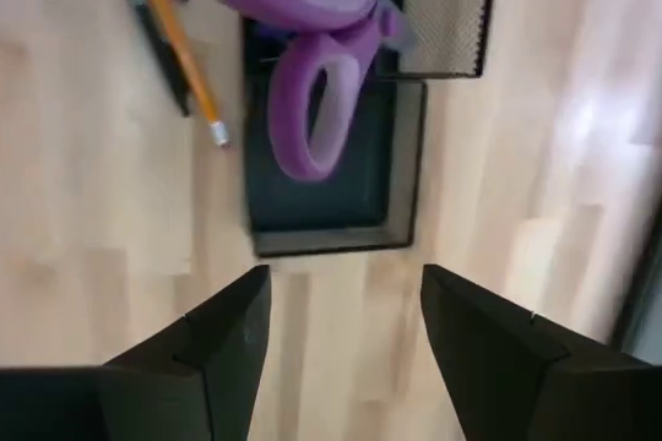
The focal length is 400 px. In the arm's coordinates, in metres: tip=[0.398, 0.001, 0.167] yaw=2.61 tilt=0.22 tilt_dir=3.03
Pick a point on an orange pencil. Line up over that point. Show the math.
Orange pencil: pixel (175, 36)
Going straight down, the gripper lands at: (279, 178)
Offset right in the image ≈ -0.063 m
Offset up in the image ≈ 0.091 m
Image right, in the arm's axes = (cos(yaw), sin(yaw)) = (cos(2.61), sin(2.61)) = (-0.862, 0.507)
Image up, in the arm's axes = (-sin(yaw), cos(yaw)) = (-0.507, -0.862)
Move = offset right · image right + offset up · image up = -0.063 · (-0.862, 0.507) + 0.091 · (-0.507, -0.862) = (0.008, -0.110) m
New position = tip + move = (0.398, 0.001) + (0.008, -0.110) = (0.406, -0.109) m
Length of the move = √(0.008² + (-0.110)²) = 0.110 m
Lined up before moving (within 0.02 m)? 0.110 ≥ 0.02, so no
